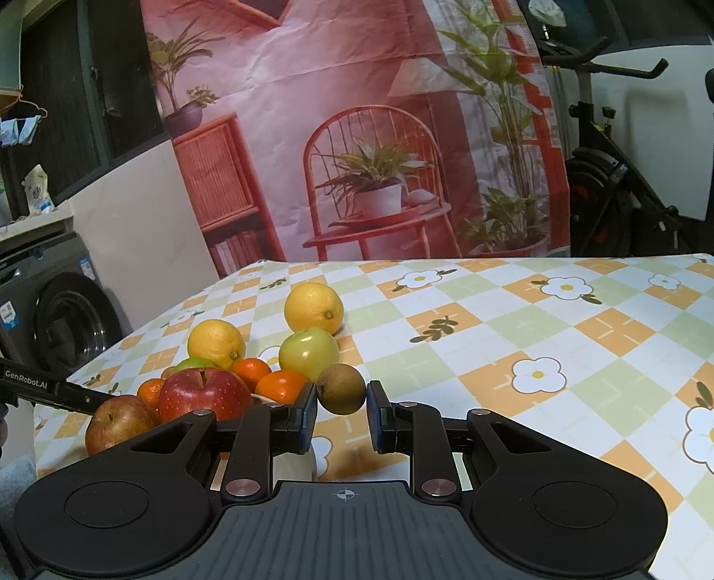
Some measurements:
**Question:** Along the viewing direction, how far away is point [527, 168]? Round it.
**Answer:** 37 in, roughly.

**Question:** Along the viewing direction, how far away is point [482, 254]? Round it.
**Answer:** 41 in, roughly.

**Question:** Along the viewing direction, how far away is point [126, 190]? Round it.
**Answer:** 43 in, roughly.

**Question:** Along the viewing direction, how far away is point [578, 278]? Round it.
**Answer:** 11 in, roughly.

